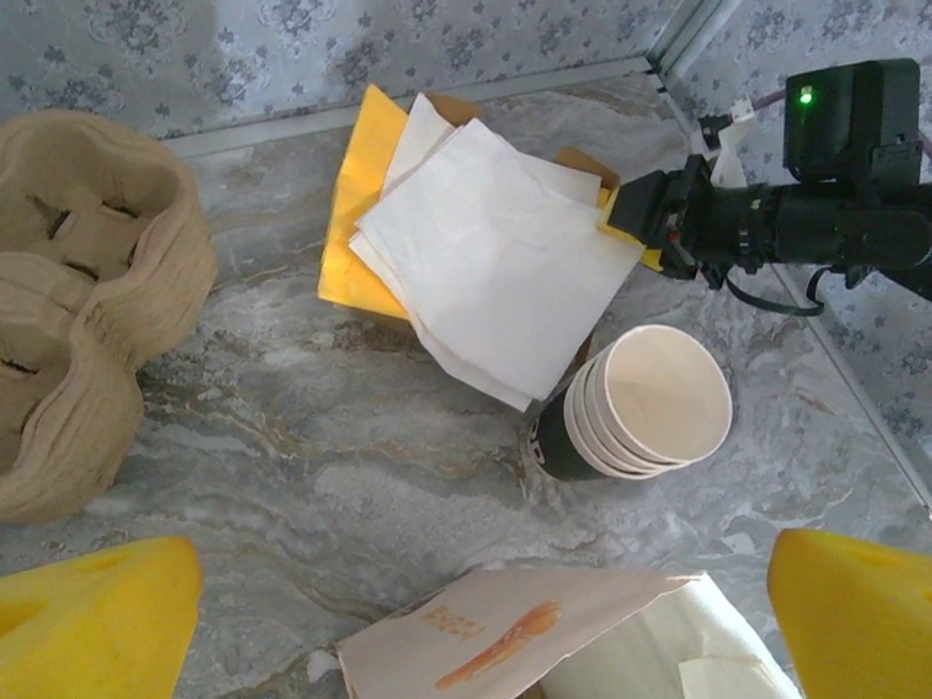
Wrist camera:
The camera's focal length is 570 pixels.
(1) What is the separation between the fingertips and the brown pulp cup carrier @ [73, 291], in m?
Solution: 0.293 metres
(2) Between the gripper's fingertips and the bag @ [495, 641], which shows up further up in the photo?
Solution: the gripper's fingertips
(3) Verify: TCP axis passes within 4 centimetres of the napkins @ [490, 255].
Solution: no
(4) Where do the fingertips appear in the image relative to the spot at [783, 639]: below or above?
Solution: above
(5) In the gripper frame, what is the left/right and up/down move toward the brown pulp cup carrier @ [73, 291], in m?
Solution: left by 0.209 metres; down by 0.026 metres
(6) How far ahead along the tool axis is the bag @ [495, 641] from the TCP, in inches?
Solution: 3.0 inches
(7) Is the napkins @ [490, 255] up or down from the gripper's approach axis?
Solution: down
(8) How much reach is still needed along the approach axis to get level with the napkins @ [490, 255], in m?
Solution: 0.400 metres
